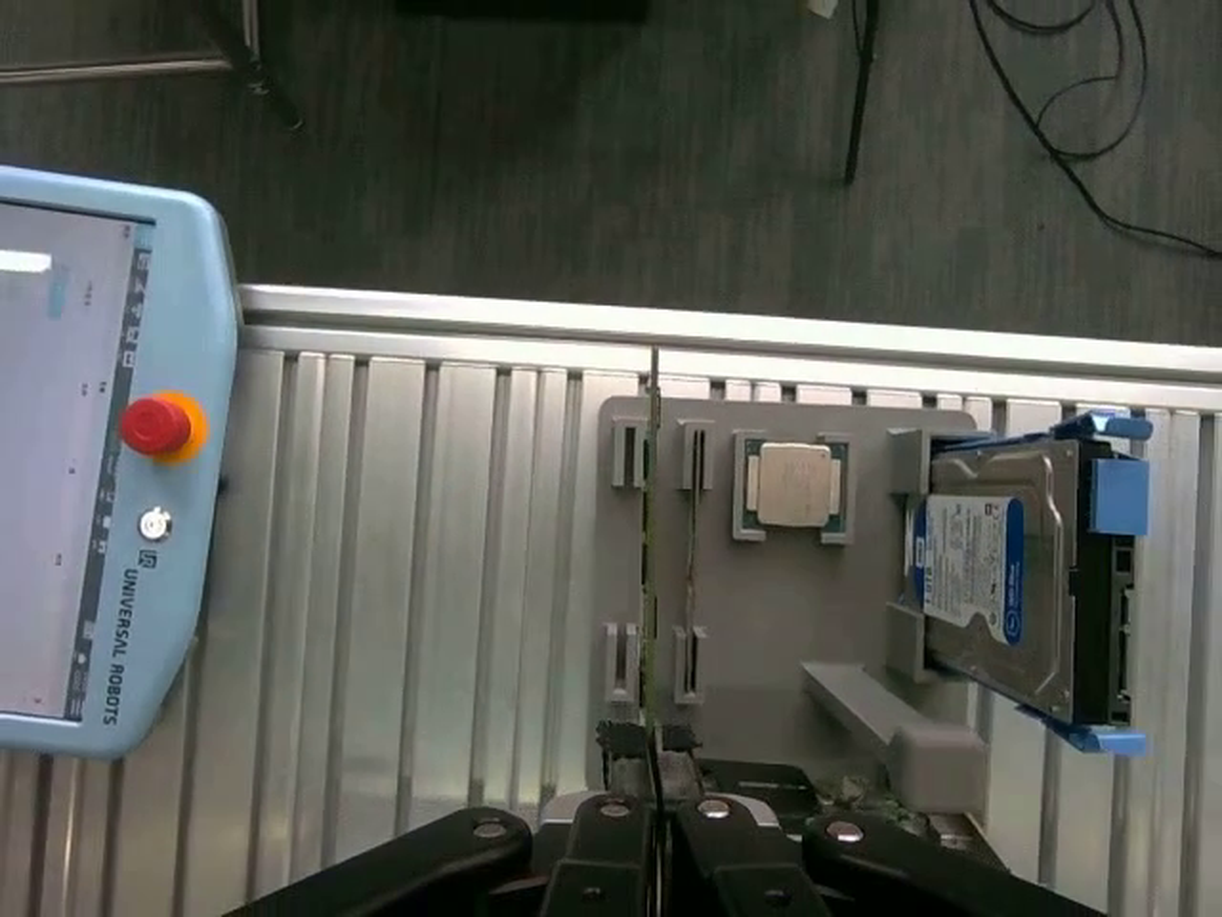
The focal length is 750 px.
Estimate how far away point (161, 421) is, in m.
0.363
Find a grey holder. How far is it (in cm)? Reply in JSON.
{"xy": [802, 612], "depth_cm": 41.0}
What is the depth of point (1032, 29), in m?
1.306
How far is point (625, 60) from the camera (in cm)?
128.3
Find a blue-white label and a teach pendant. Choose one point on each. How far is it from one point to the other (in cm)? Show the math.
Blue-white label: at (993, 583), depth ~ 31.5 cm
Teach pendant: at (86, 461), depth ~ 38.5 cm
Gap in the image plane ~ 43.6 cm
Depth gap = 38.5 - 31.5 = 7.0 cm
Straight-line distance = sqrt(gap in the image plane**2 + depth gap**2) = sqrt(43.6**2 + 7.0**2) = 44.2 cm
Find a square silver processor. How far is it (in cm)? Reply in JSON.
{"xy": [793, 484], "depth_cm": 39.9}
